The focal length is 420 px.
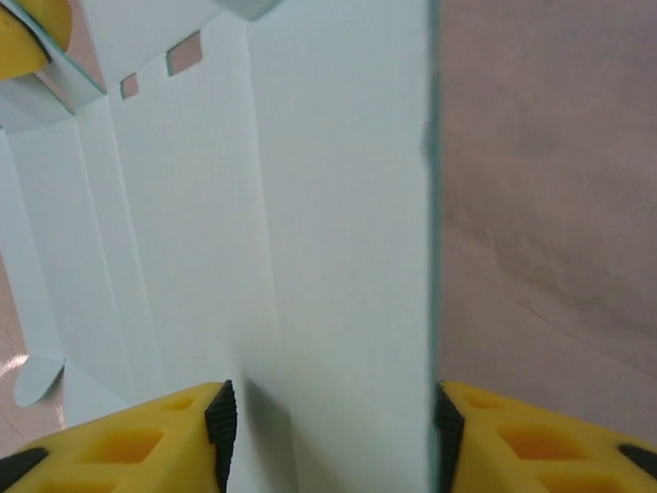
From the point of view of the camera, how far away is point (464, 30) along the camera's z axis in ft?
0.79

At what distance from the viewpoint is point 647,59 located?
19.5 cm

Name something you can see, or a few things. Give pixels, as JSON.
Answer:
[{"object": "card", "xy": [339, 258]}]

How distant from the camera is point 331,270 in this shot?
0.08m

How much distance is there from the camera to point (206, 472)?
2.97 inches

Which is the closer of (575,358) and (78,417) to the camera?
(575,358)

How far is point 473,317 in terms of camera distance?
7.26 inches

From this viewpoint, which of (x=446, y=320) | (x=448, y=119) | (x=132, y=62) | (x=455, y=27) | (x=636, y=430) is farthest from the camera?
(x=455, y=27)

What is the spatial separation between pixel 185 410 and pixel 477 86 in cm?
21.6

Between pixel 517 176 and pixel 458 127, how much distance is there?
0.04 m

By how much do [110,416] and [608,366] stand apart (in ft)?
0.56

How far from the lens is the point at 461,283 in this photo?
0.627 feet

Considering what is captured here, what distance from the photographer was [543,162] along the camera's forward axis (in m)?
0.20

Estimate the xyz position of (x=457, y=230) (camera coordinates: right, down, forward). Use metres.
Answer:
(0.062, -0.008, 0.201)

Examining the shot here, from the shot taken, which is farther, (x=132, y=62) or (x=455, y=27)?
(x=455, y=27)

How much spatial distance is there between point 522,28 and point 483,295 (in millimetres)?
150

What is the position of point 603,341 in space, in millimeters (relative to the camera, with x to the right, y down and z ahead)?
(108, 37, 163)

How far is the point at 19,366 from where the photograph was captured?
28.4cm
